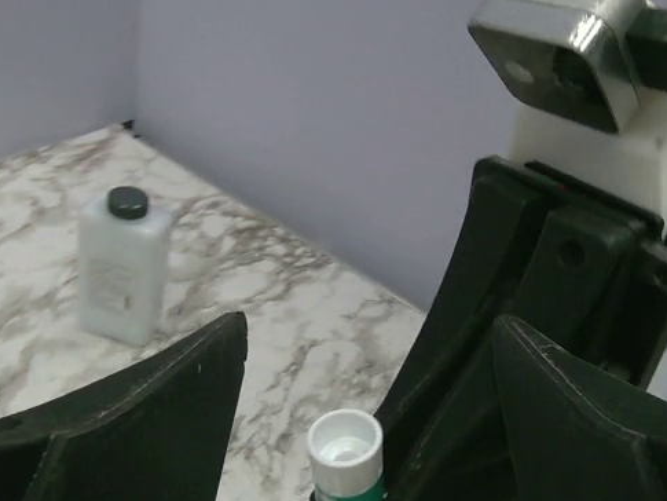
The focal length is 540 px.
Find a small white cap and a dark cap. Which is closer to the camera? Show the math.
Small white cap: pixel (347, 436), depth ≈ 14.3 cm
Dark cap: pixel (127, 203), depth ≈ 48.5 cm
Comparison: 14.3 < 48.5
Answer: small white cap
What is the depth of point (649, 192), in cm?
15.2
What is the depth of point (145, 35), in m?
0.832
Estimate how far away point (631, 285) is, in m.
0.154
